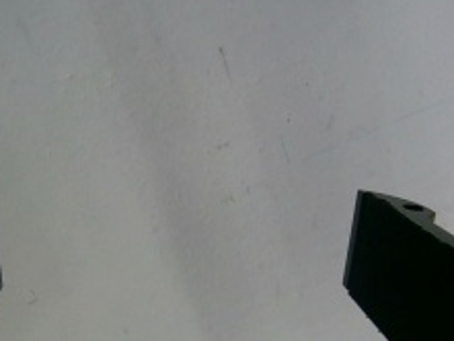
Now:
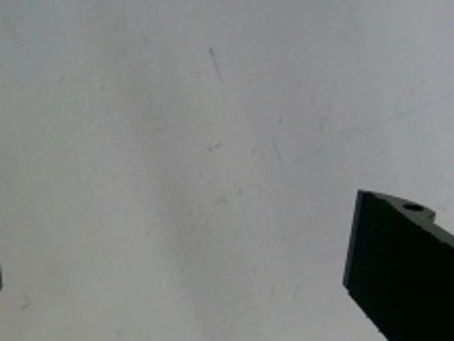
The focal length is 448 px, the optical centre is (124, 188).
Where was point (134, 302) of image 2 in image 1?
[140, 300]
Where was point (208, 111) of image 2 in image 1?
[217, 110]
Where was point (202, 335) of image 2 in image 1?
[207, 333]
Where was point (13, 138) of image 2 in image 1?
[22, 135]
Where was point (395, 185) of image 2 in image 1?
[401, 185]
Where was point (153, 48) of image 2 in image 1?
[163, 46]
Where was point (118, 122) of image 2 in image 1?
[127, 119]
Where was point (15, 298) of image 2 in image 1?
[21, 294]
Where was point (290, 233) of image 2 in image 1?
[296, 231]
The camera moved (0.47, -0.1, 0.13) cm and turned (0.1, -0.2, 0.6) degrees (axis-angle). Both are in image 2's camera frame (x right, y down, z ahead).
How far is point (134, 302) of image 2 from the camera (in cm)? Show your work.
In image 1: (140, 300)
Lens distortion: small
Without the rotation = (140, 300) rotated by (-0.1, 0.2, -0.6) degrees = (143, 301)
Parallax in x = 143 - 134 = 9 px, too small to triangulate
Estimated depth ≈ 23.7 cm
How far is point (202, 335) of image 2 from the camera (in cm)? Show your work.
In image 1: (207, 333)
Lens distortion: small
Without the rotation = (207, 333) rotated by (-0.1, 0.2, -0.6) degrees = (210, 333)
Parallax in x = 210 - 202 = 8 px, too small to triangulate
Estimated depth ≈ 24.2 cm
